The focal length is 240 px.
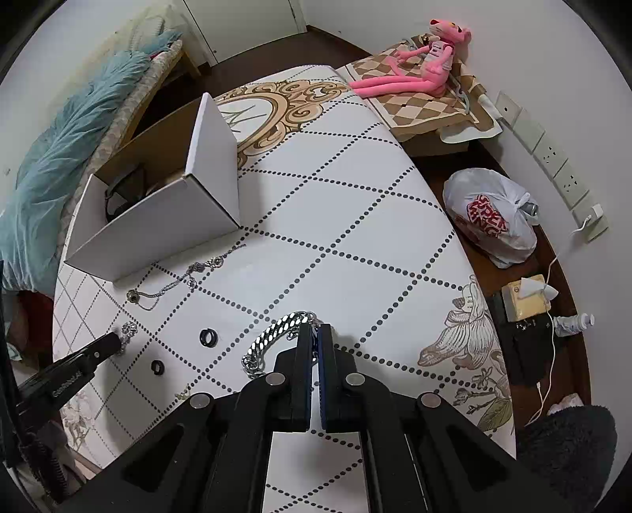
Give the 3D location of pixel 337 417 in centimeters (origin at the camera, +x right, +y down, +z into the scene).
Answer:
(0.7, 4.7, 6.6)

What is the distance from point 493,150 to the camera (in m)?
0.532

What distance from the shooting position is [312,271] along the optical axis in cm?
16.0

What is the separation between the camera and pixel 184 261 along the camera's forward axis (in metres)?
0.186

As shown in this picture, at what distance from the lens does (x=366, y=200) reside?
0.558 ft

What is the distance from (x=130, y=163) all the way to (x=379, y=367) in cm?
30.7

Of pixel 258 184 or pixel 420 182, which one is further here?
pixel 258 184

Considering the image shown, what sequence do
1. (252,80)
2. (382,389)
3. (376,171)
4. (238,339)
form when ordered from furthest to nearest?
(252,80), (376,171), (238,339), (382,389)

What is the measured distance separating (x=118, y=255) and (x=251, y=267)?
128mm

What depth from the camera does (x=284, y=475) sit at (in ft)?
0.380

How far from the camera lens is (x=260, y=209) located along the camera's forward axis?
0.186m

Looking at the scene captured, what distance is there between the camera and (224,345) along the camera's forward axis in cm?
15.5

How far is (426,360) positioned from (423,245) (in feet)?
0.243

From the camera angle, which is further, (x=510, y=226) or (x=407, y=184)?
(x=510, y=226)

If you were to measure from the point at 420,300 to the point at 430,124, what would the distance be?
543mm

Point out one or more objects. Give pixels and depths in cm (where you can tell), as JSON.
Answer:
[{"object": "pink plush toy", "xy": [419, 67]}, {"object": "plastic bag", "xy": [490, 217], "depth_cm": 40.7}, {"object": "thick silver curb chain", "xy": [273, 336]}, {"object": "blue quilt", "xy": [59, 158]}, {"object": "table", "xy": [356, 221], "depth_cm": 16.6}]

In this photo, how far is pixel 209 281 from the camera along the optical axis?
0.174 meters

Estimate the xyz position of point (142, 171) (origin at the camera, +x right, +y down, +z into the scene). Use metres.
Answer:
(-0.186, -0.105, 0.200)
